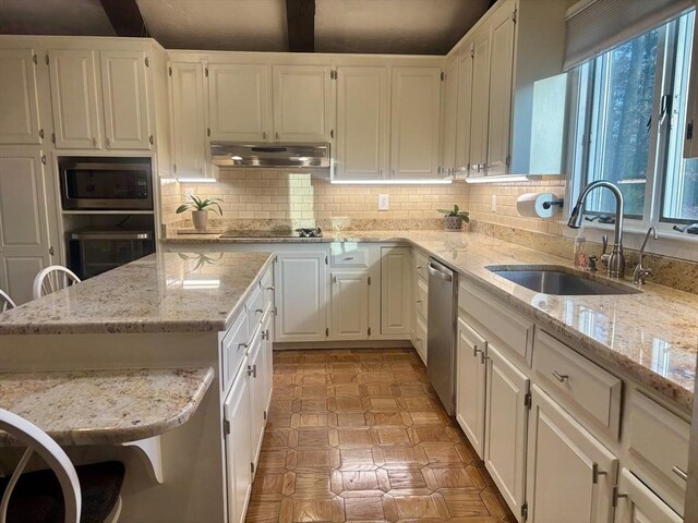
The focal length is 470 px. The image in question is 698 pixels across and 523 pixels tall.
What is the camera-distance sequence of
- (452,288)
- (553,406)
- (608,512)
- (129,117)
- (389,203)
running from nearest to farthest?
(608,512) → (553,406) → (452,288) → (129,117) → (389,203)

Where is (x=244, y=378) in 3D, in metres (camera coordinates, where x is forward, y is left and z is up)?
(1.75, 0.39, -0.44)

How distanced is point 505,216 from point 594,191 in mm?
901

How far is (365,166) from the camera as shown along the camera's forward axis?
3916 millimetres

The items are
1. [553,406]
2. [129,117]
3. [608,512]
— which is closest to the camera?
[608,512]

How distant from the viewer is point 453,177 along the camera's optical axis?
3.74 meters

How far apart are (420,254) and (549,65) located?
142cm

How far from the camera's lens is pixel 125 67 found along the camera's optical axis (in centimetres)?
343

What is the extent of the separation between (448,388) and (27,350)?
1982 mm

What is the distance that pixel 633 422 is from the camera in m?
1.04

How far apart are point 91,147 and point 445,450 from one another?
323 cm

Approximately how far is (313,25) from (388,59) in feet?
2.16

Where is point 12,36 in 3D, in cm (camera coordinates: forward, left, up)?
(335, 242, 162)

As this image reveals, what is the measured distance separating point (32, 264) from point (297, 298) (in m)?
2.04

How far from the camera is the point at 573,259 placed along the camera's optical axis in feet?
7.79

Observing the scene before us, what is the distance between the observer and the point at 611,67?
234 cm

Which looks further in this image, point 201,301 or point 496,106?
point 496,106

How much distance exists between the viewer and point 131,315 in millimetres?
1350

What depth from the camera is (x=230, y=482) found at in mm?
1432

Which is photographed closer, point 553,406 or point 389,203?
point 553,406

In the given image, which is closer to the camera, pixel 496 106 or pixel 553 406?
pixel 553 406

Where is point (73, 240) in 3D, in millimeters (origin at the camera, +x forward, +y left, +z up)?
(3594, 2124, 164)

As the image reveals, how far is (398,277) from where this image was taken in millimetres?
3725
